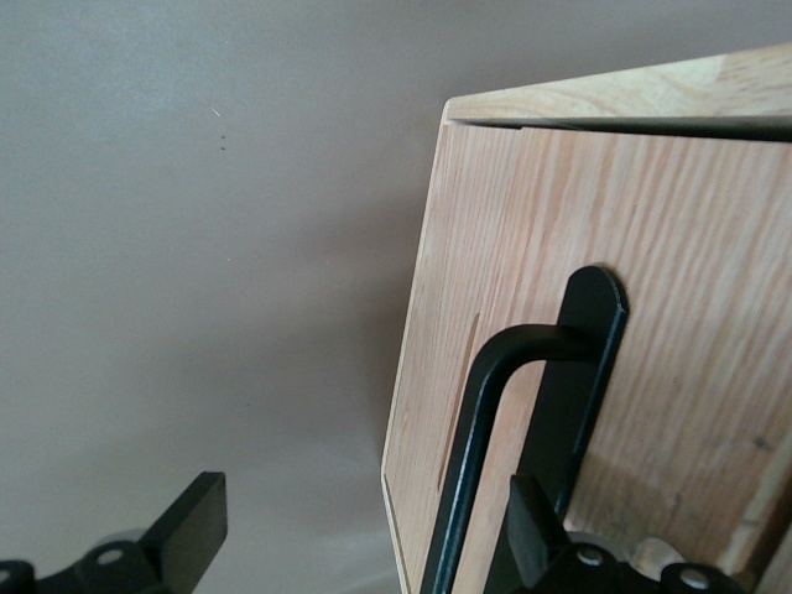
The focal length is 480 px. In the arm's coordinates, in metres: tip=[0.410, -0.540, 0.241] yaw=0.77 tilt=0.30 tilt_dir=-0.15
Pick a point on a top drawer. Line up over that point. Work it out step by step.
Top drawer: pixel (644, 322)
Going straight down, the gripper lands at: (326, 257)
Gap right in the image ~ 0.073 m
Gap up in the image ~ 0.058 m, ignoring height (the point only appears below the landing spot because of the viewpoint)
Image right, in the arm's axes = (cos(yaw), sin(yaw)) = (cos(0.77), sin(0.77)) = (0.718, 0.696)
Image up, in the arm's axes = (-sin(yaw), cos(yaw)) = (-0.696, 0.718)
Move = gap right * image right + gap up * image up = 0.073 * (0.718, 0.696) + 0.058 * (-0.696, 0.718) = (0.012, 0.092) m
New position = tip + move = (0.410, -0.540) + (0.012, 0.092) = (0.422, -0.448) m
Distance to move = sqrt(0.012**2 + 0.092**2) = 0.093 m
Lined up before moving (within 0.02 m)? 0.093 >= 0.02, so no
